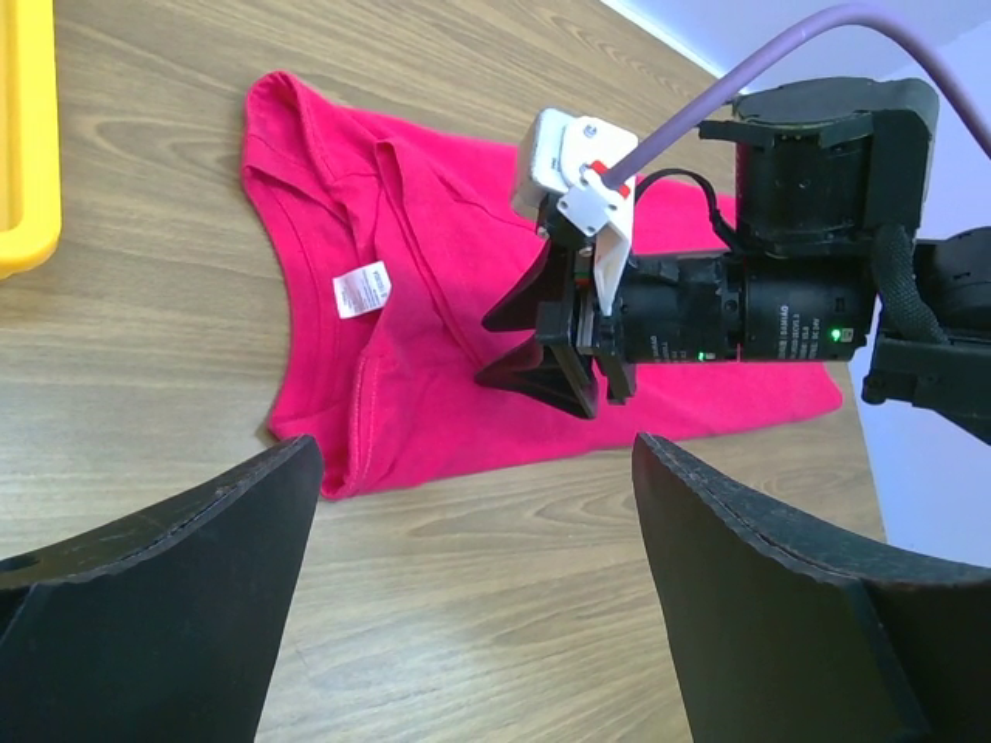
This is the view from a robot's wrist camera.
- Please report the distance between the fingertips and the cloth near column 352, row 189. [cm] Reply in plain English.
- Looks like 27.0 centimeters.
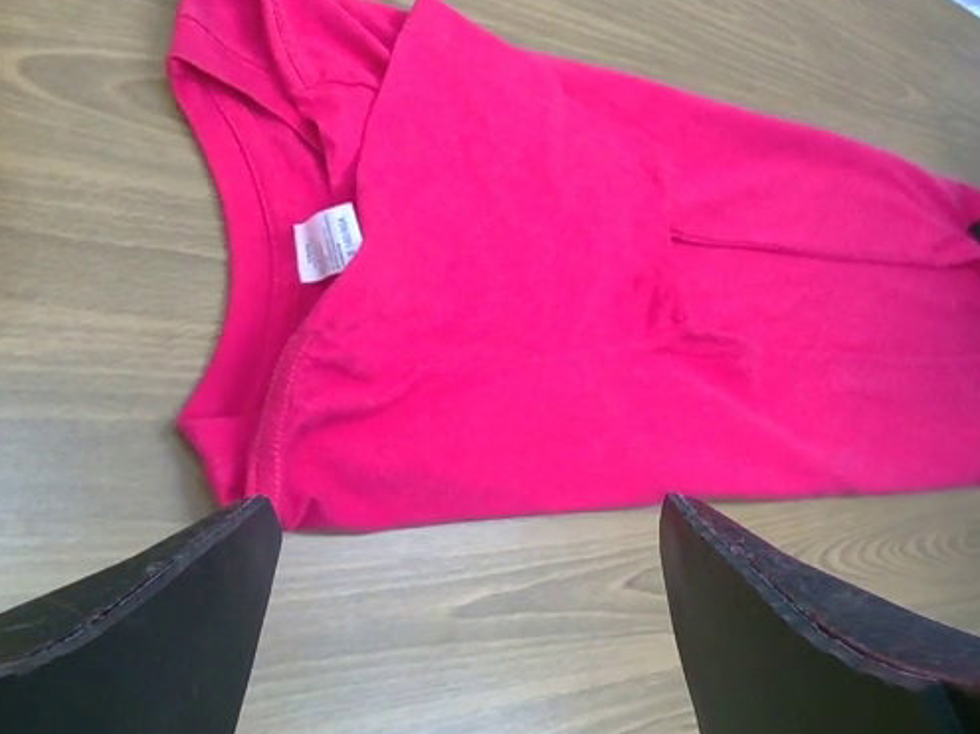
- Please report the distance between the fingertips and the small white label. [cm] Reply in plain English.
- Looks like 19.7 centimeters.
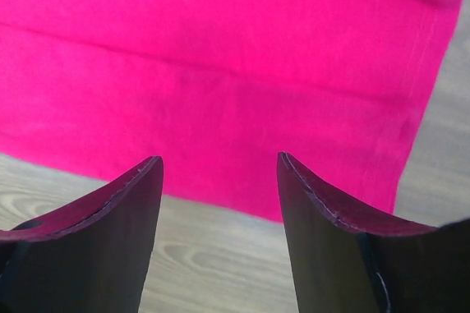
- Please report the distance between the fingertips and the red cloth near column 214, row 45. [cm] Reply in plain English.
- Looks like 10.2 centimeters.
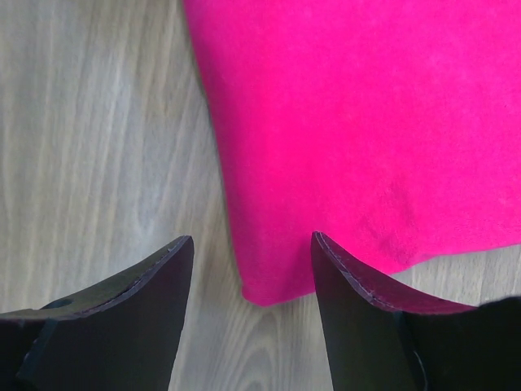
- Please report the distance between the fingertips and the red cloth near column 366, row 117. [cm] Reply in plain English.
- Looks like 8.8 centimeters.
